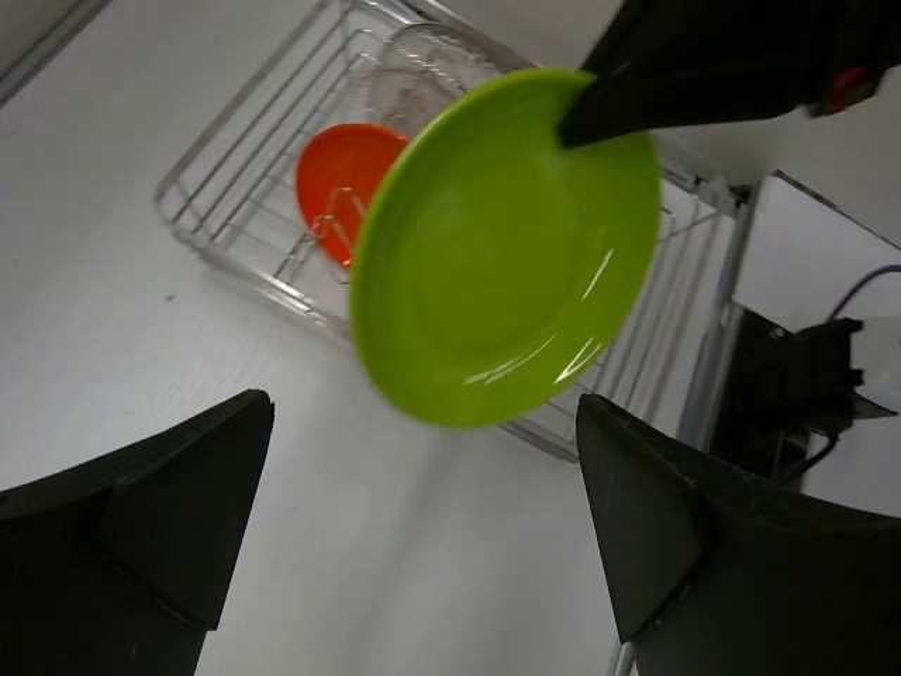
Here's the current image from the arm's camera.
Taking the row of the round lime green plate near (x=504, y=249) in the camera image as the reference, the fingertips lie below it.
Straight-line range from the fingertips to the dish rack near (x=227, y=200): 16.9 inches.
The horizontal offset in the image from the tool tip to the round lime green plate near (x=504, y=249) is 1.3 inches to the right.
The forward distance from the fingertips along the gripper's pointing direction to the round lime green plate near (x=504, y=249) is 3.9 inches.
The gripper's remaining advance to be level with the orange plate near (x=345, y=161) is 11.8 inches.
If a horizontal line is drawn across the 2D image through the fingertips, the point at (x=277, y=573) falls below it.
